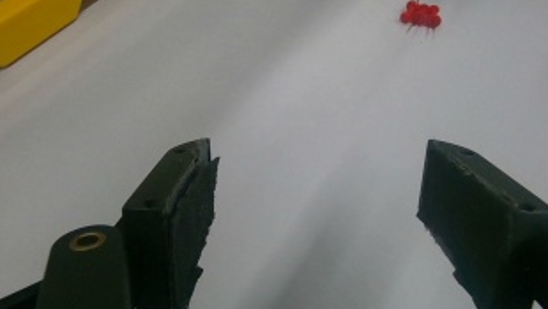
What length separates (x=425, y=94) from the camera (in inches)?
8.15

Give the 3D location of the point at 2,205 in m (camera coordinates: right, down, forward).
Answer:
(-0.122, 0.023, 0.176)

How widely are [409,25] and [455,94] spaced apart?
56 mm

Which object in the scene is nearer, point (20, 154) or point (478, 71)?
point (20, 154)

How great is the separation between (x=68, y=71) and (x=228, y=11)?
100mm

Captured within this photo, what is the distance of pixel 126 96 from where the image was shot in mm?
206

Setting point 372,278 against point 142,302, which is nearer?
point 142,302

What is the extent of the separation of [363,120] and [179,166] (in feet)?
0.435

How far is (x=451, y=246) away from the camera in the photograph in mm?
89

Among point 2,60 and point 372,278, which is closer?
point 372,278

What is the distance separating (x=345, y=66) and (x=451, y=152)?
0.443 feet

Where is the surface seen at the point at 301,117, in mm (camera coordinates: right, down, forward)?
(14, -19, 200)

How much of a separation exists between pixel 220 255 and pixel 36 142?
0.110 metres

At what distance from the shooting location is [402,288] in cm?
15.8

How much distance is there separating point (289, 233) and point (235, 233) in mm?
23

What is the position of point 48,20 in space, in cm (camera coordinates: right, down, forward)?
(-12.9, -7.7, 21.9)

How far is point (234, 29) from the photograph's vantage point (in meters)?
0.231

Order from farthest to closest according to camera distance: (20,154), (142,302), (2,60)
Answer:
(2,60) → (20,154) → (142,302)

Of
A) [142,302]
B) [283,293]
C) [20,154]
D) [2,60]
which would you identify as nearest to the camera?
[142,302]

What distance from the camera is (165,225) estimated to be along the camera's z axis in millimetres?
71

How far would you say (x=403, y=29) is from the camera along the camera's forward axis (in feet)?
0.761

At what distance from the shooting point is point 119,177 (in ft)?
0.599

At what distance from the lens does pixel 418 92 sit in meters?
0.207
